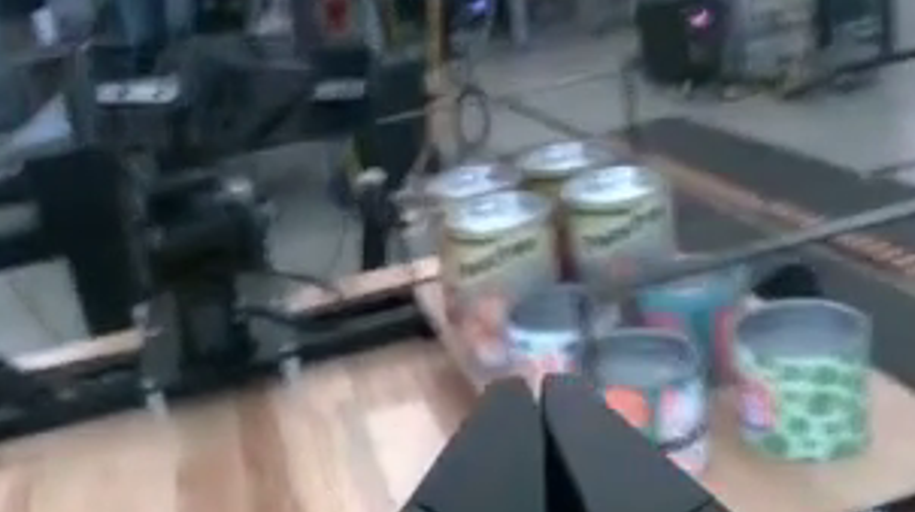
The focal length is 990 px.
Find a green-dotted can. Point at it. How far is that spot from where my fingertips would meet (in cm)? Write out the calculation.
Where the fingertips would meet: at (520, 426), depth ≈ 10.9 cm
Green-dotted can: at (798, 337), depth ≈ 47.8 cm
Ahead = object depth - fingertip depth = 47.8 - 10.9 = 36.9 cm
Right of the fingertips ≈ 17.1 cm
Down from the fingertips ≈ 2.0 cm
Distance = √(ahead² + right² + down²) = √(36.9² + 17.1² + 2.0²) = 40.7 cm
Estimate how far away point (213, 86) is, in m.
0.549
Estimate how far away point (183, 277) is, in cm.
76.2
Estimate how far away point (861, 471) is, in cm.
46.0
